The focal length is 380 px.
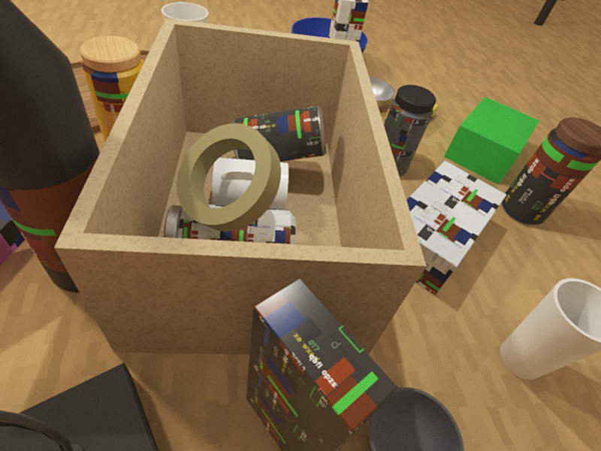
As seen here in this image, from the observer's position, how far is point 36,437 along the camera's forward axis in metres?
0.30

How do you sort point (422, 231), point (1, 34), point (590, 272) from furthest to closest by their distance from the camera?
point (590, 272) → point (422, 231) → point (1, 34)

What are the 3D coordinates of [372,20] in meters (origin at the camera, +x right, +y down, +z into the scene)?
(0.199, -0.562, 1.052)

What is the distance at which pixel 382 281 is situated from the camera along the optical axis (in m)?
0.30

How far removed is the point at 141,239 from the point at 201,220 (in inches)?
4.46

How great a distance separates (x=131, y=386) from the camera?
1.088 ft

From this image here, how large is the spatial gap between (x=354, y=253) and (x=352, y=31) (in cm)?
49.5

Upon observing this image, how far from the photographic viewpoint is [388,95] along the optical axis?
755mm

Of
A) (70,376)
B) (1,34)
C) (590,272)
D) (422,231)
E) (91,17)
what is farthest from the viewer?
(91,17)

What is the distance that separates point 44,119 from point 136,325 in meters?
0.18

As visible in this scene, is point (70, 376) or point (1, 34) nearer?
point (1, 34)

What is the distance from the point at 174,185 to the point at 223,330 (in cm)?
26.2

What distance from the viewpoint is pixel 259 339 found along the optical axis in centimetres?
25.5

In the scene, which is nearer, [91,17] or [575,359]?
[575,359]

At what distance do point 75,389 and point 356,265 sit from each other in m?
0.26

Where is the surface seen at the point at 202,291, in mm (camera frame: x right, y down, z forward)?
(-77, 52, 302)

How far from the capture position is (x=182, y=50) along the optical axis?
52.3 centimetres

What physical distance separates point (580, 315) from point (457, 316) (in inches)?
4.75

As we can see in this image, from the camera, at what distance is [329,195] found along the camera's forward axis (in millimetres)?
567

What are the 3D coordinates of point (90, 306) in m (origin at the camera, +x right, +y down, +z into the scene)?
(-0.172, 0.066, 0.313)

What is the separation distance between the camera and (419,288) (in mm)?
482

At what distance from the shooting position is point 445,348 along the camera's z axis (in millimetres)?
432
